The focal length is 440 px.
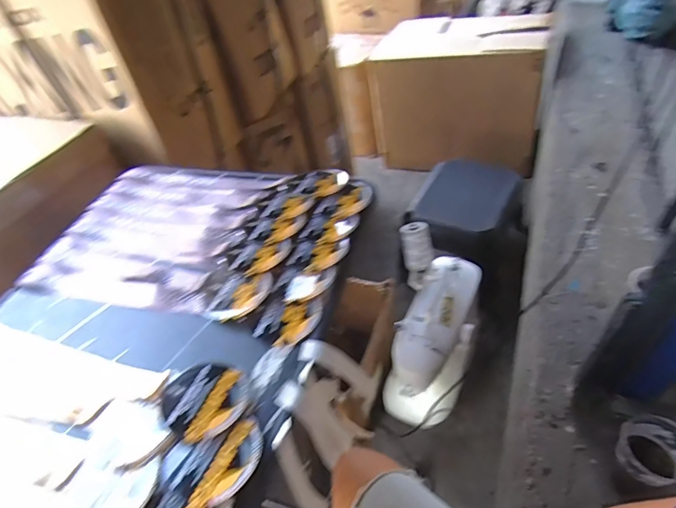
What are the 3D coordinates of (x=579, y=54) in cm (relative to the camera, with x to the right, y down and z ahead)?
(85.3, -70.4, 154.4)

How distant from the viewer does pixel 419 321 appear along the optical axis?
92.5 cm

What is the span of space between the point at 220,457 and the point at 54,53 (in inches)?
27.58

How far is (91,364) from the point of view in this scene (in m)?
0.430

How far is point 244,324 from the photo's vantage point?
42.9cm

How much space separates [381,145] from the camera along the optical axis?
1806 millimetres

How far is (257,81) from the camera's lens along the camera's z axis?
100.1 cm

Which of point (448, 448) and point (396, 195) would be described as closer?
point (448, 448)

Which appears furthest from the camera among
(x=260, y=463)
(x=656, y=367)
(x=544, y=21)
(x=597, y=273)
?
(x=544, y=21)

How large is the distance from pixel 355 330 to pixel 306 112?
0.632 meters

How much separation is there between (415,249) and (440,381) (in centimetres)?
30.6

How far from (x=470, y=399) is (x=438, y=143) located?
3.241 feet

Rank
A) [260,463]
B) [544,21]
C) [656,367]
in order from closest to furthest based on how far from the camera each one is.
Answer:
[260,463]
[656,367]
[544,21]

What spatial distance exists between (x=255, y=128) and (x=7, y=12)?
0.495 meters

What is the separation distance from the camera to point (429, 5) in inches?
81.74

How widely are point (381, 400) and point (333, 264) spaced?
658 millimetres

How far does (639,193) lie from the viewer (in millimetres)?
970

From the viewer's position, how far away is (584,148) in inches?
46.15

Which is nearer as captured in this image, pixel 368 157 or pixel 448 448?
pixel 448 448

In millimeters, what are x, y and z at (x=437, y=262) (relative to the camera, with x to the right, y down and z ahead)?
(237, 19, 1039)

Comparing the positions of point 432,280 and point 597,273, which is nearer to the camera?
point 597,273

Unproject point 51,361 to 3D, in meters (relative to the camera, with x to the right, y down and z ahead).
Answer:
(-0.291, 0.108, 0.444)

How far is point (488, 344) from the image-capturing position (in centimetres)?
120.4
